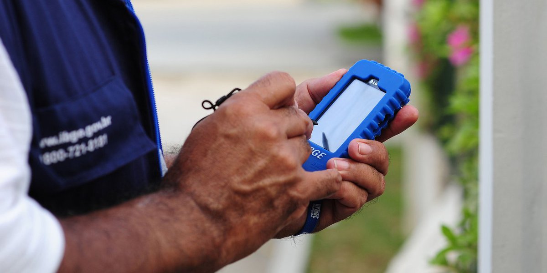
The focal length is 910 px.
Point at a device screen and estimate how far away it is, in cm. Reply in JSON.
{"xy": [345, 114], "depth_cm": 65.6}
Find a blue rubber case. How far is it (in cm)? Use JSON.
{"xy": [366, 126], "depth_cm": 63.9}
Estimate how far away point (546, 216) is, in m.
0.664
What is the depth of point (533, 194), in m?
0.663
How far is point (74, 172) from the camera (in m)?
0.543
